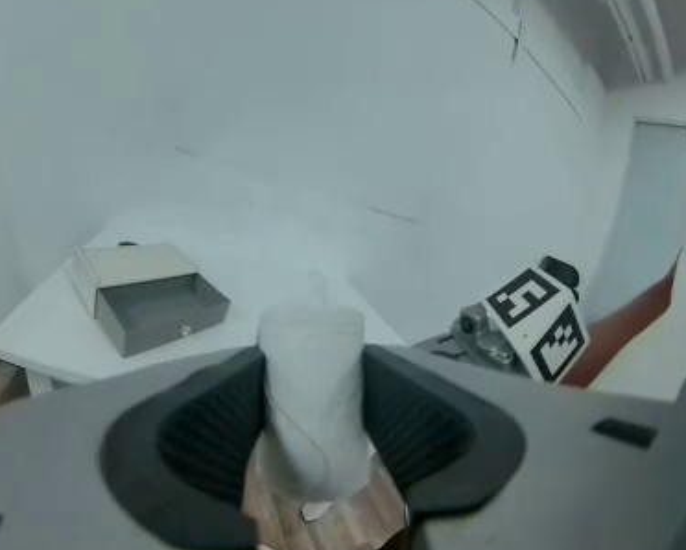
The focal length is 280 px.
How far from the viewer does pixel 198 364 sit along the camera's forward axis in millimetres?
90

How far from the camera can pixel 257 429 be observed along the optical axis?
0.11 m

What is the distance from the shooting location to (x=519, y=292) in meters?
0.24

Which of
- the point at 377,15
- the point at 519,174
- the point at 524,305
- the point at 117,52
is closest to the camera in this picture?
the point at 524,305

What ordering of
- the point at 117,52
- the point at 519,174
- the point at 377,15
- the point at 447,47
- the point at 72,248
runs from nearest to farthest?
the point at 117,52
the point at 72,248
the point at 377,15
the point at 447,47
the point at 519,174

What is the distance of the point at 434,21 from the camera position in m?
0.84

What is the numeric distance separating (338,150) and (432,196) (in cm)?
49.6

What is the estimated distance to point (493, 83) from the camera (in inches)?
42.62

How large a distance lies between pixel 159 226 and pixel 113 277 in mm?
411

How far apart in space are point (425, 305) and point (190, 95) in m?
1.36

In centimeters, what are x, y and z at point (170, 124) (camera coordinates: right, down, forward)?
(-51.2, -43.1, 64.7)

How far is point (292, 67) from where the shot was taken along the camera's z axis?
0.72 m

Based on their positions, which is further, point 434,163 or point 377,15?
point 434,163

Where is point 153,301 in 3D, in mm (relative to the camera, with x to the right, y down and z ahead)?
(-388, 71, 510)

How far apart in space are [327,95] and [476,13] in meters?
0.93

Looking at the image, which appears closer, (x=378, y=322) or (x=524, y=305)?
(x=524, y=305)

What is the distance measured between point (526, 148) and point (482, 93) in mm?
485

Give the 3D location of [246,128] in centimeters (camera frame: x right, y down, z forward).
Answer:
(-30.0, -45.2, 74.8)

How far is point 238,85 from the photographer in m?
0.68

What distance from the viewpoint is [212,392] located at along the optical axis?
7.7cm

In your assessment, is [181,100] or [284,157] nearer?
[181,100]

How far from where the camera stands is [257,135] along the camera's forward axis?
77.3 cm

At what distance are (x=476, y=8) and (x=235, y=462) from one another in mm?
1666
